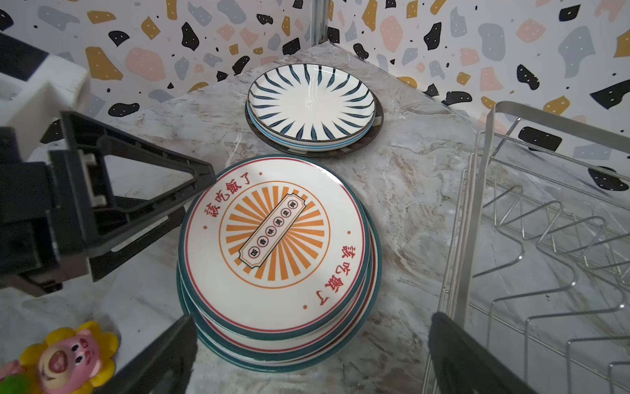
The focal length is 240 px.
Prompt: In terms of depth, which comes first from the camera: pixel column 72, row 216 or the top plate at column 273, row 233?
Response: pixel column 72, row 216

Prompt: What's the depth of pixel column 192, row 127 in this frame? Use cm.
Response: 37.8 cm

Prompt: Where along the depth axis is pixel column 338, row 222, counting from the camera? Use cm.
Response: 24.5 cm

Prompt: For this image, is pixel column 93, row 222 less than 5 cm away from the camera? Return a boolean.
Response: false

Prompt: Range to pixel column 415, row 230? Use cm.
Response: 29.2 cm

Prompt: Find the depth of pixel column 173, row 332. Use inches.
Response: 3.2 in

